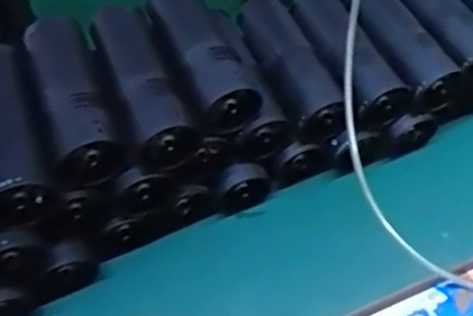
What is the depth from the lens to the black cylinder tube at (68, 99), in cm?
54.8
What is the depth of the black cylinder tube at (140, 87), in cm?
56.9
